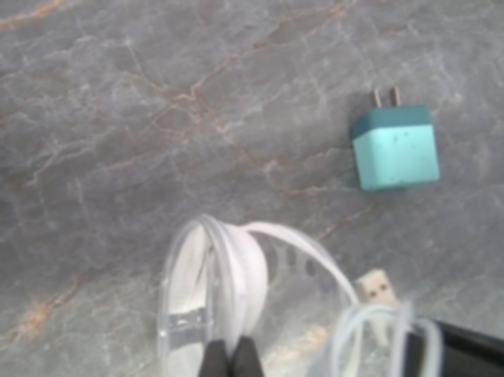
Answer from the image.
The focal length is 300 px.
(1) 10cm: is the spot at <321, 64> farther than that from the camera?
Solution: yes
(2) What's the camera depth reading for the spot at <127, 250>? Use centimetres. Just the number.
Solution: 17.0
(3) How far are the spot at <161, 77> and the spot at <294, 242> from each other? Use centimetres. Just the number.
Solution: 13.1
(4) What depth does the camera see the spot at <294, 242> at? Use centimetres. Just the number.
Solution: 19.1
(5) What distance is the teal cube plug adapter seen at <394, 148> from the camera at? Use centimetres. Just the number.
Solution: 18.7
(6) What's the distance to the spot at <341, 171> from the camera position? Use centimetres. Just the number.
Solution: 20.7
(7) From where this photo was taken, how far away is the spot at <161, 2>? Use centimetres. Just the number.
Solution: 20.0
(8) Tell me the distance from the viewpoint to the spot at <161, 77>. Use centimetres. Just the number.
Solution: 19.1
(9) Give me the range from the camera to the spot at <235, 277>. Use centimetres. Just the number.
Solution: 11.5
